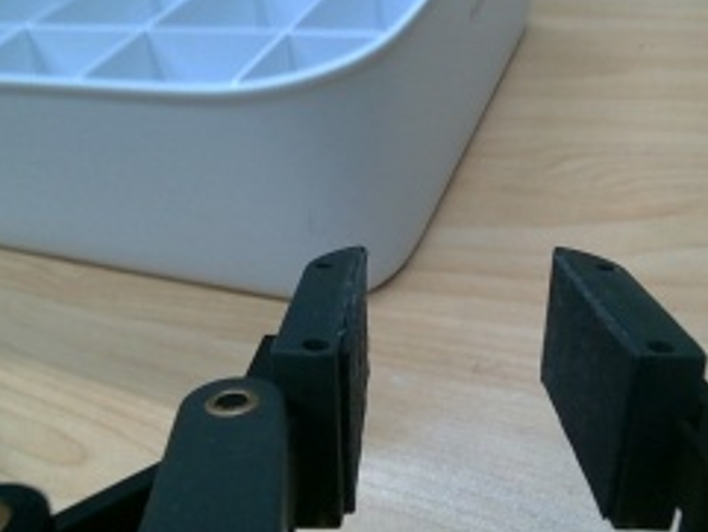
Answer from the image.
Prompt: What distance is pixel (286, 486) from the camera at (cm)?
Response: Approximately 5.9 centimeters.

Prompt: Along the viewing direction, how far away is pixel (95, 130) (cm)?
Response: Maybe 17.5 centimeters.

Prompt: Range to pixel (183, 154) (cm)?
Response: 16.9 centimeters, roughly.

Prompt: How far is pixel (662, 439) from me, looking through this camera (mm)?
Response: Depth: 71 millimeters.

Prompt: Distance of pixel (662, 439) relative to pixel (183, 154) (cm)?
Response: It comes to 13.5 centimeters.

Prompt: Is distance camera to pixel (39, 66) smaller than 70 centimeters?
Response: yes

